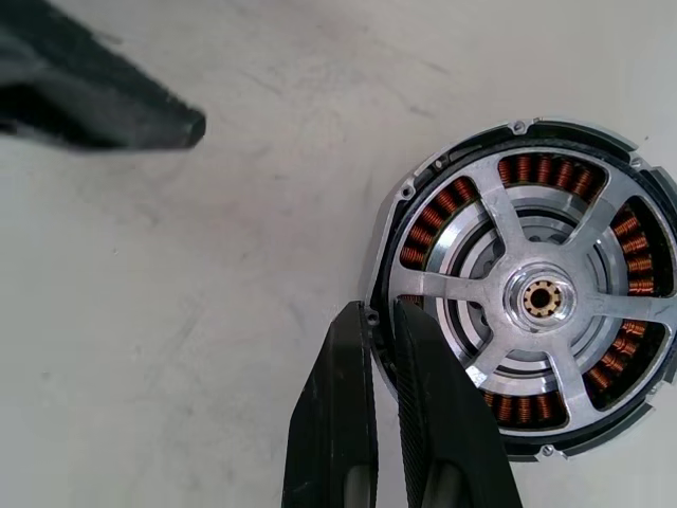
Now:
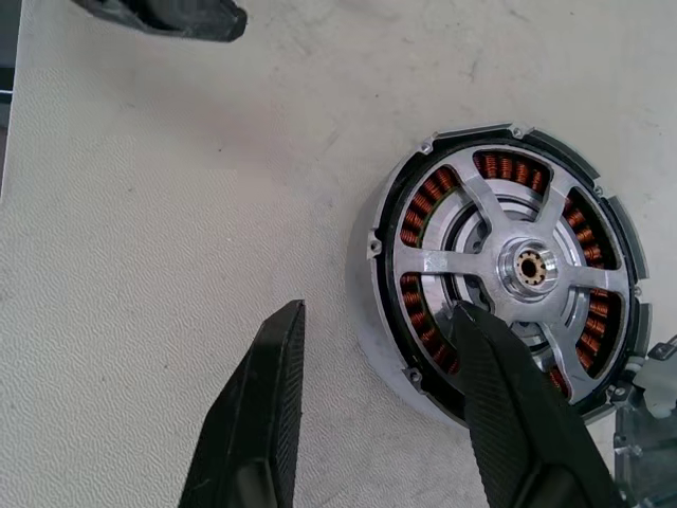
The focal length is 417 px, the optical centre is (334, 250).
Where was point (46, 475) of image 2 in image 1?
out of view
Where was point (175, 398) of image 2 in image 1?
out of view
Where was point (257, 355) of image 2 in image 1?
on the gripper
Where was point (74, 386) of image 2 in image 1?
out of view
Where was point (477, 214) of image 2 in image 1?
moved
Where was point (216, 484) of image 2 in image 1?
on the gripper
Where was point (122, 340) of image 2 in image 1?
out of view
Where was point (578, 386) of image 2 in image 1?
on the gripper
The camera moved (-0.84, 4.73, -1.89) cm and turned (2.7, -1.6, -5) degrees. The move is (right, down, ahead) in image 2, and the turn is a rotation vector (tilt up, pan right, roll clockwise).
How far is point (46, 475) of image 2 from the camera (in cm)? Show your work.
In image 1: out of view, so can't triangulate
Estimated depth ≈ 11.0 cm
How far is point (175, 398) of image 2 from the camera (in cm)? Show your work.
In image 1: out of view, so can't triangulate
Estimated depth ≈ 12.2 cm
